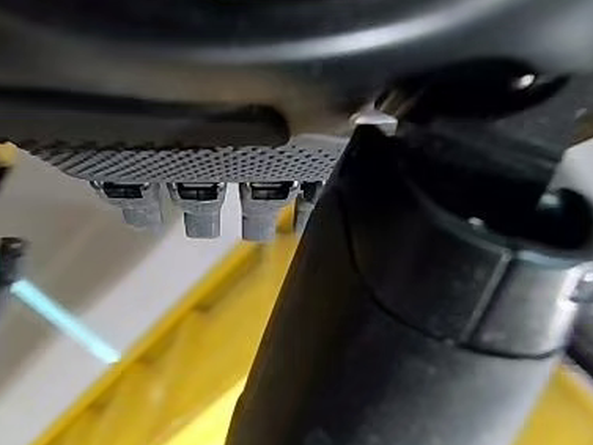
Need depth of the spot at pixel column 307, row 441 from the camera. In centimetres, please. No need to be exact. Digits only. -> 6
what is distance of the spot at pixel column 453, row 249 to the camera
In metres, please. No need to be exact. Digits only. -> 0.05
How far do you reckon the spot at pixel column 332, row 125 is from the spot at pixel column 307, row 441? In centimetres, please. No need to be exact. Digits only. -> 4
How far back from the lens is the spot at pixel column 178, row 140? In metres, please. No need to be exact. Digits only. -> 0.06
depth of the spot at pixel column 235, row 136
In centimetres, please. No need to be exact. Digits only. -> 6
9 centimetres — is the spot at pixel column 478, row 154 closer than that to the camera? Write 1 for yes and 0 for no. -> 1
